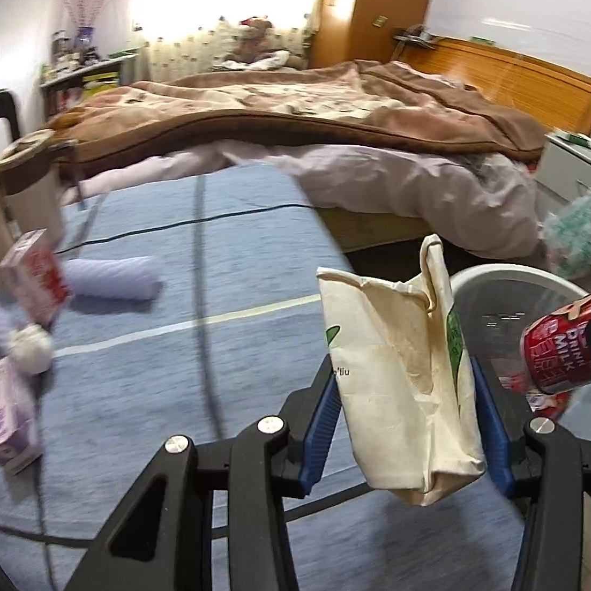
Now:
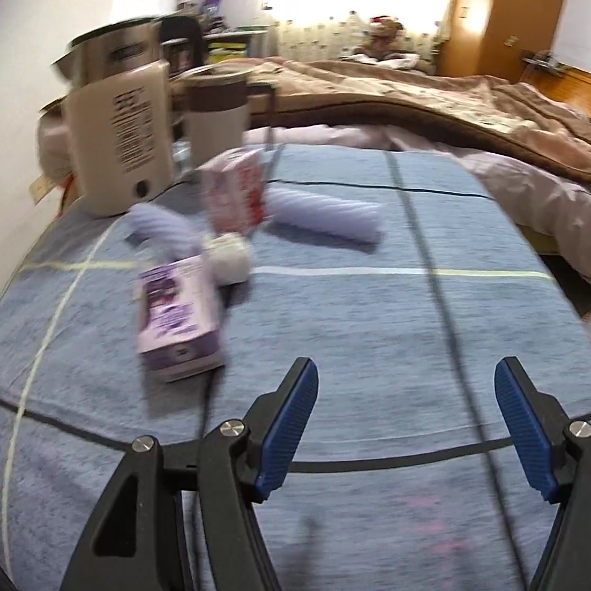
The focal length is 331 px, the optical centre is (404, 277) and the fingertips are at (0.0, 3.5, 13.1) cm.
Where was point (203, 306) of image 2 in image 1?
[11, 408]
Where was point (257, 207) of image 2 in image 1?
[57, 286]
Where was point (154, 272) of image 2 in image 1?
out of view
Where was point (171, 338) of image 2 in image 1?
out of view
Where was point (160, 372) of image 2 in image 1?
[6, 467]
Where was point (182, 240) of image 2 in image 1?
[3, 338]
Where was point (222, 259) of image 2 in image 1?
[21, 355]
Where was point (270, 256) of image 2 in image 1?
[70, 336]
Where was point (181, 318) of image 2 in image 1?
[0, 421]
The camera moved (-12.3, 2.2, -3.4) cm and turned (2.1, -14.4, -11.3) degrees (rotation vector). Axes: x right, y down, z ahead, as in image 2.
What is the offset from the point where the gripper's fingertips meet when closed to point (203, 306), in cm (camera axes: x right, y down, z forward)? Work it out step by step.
Match in image 1: (11, 408)
Lens distortion: too large to triangulate
Estimated depth: about 16.6 cm
Right of the camera: about -11.7 cm
Down from the camera: about 1.7 cm
From the fingertips = (right, down, depth) - fingertips = (-11.7, 1.7, 16.6) - (0.0, 3.5, 13.1) = (-11.7, -1.8, 3.5) cm
If I closed now, would that point be between the fingertips? no
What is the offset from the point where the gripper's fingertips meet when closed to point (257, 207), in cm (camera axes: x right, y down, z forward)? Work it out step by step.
Match in image 1: (57, 286)
Lens distortion: too large to triangulate
Estimated depth: about 27.7 cm
Right of the camera: about -13.5 cm
Down from the camera: about -6.4 cm
From the fingertips = (right, down, depth) - fingertips = (-13.5, -6.4, 27.7) - (0.0, 3.5, 13.1) = (-13.5, -9.9, 14.6) cm
If I closed now, would that point be between the fingertips? no
